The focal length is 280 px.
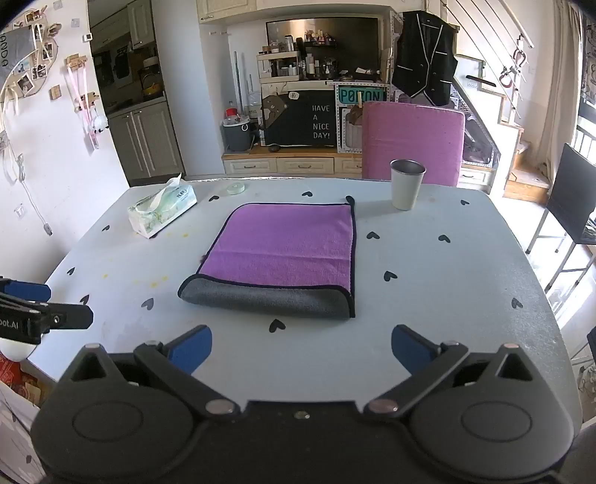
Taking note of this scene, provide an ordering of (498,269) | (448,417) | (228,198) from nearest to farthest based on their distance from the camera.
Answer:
(448,417) < (498,269) < (228,198)

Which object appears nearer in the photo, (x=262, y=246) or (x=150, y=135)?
(x=262, y=246)

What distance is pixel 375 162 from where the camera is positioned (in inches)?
71.50

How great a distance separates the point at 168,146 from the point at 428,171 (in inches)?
89.21

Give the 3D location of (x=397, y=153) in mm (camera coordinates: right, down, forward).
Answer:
(656, -733, 1753)

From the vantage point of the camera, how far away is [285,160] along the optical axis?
2.196 metres

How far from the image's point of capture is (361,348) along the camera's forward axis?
14.73 inches

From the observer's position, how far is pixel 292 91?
1.875 metres

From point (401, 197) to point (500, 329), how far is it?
14.20 inches

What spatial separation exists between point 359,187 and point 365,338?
1.455ft

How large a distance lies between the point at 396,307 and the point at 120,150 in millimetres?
3038

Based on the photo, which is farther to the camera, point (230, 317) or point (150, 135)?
point (150, 135)

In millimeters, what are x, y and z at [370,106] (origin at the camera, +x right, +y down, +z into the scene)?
(449, -1024, 1625)

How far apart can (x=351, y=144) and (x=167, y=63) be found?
1.706 meters

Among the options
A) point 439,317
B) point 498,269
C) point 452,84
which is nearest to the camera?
point 439,317

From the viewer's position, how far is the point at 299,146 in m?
2.195

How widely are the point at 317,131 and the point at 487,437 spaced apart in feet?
7.519

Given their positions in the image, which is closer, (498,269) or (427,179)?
(498,269)

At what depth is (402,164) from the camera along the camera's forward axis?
58.9 cm

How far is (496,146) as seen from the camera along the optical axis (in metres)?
1.751

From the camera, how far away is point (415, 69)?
4.825ft

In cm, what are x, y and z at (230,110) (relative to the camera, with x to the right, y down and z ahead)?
(-64.3, -131.6, 215.2)

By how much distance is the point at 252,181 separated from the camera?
30.22 inches
